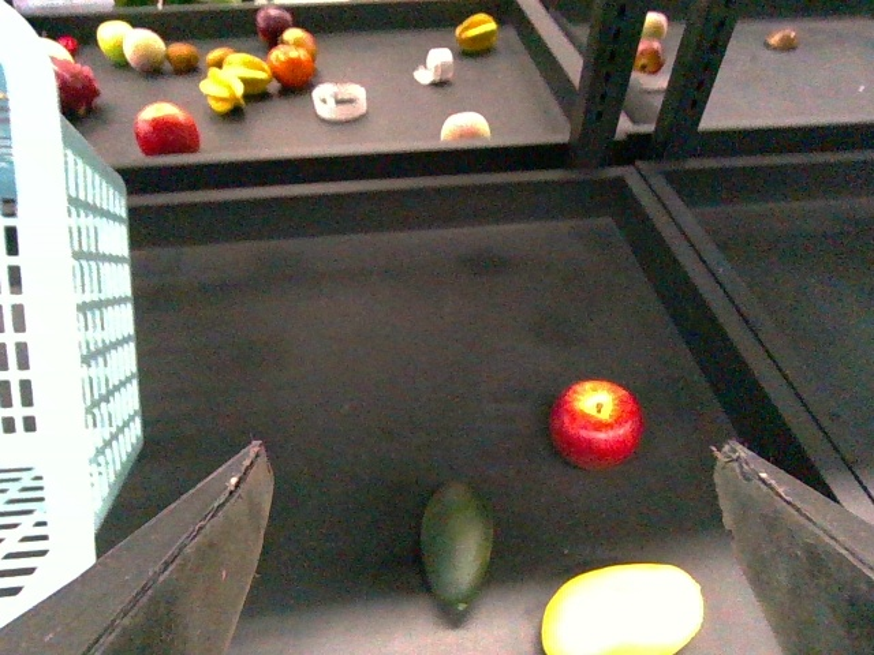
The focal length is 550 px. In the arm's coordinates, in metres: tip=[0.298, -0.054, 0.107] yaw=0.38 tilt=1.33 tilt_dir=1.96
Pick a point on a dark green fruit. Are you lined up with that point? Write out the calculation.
Dark green fruit: pixel (458, 545)
Spot straight below the gripper: below the image
Error right in the image ≈ 0.002 m
Error up in the image ≈ 0.129 m
Image right, in the arm's axes = (cos(yaw), sin(yaw)) = (cos(0.38), sin(0.38)) = (0.929, 0.371)
Image up, in the arm's axes = (-sin(yaw), cos(yaw)) = (-0.371, 0.929)
Move = error right × image right + error up × image up = 0.002 × (0.929, 0.371) + 0.129 × (-0.371, 0.929) = (-0.046, 0.121) m
Goal = tip + move = (0.298, -0.054) + (-0.046, 0.121) = (0.252, 0.067) m
Distance to move = √((-0.046)² + 0.121²) = 0.129 m
Lined up (within 0.02 m)? 0.129 ≥ 0.02, so no
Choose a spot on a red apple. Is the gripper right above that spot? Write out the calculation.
Red apple: pixel (597, 425)
Spot straight below the gripper: below the image
Error right in the image ≈ 0.123 m
Error up in the image ≈ 0.231 m
Image right, in the arm's axes = (cos(yaw), sin(yaw)) = (cos(0.38), sin(0.38)) = (0.929, 0.371)
Image up, in the arm's axes = (-sin(yaw), cos(yaw)) = (-0.371, 0.929)
Move = error right × image right + error up × image up = 0.123 × (0.929, 0.371) + 0.231 × (-0.371, 0.929) = (0.029, 0.260) m
Goal = tip + move = (0.298, -0.054) + (0.029, 0.260) = (0.327, 0.206) m
Distance to move = √(0.029² + 0.260²) = 0.262 m
Lined up (within 0.02 m)? 0.262 ≥ 0.02, so no
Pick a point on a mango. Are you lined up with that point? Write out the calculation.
Mango: pixel (624, 609)
Spot straight below the gripper: below the image
Error right in the image ≈ 0.118 m
Error up in the image ≈ 0.084 m
Image right, in the arm's axes = (cos(yaw), sin(yaw)) = (cos(0.38), sin(0.38)) = (0.929, 0.371)
Image up, in the arm's axes = (-sin(yaw), cos(yaw)) = (-0.371, 0.929)
Move = error right × image right + error up × image up = 0.118 × (0.929, 0.371) + 0.084 × (-0.371, 0.929) = (0.078, 0.122) m
Goal = tip + move = (0.298, -0.054) + (0.078, 0.122) = (0.376, 0.068) m
Distance to move = √(0.078² + 0.122²) = 0.145 m
Lined up (within 0.02 m)? 0.145 ≥ 0.02, so no
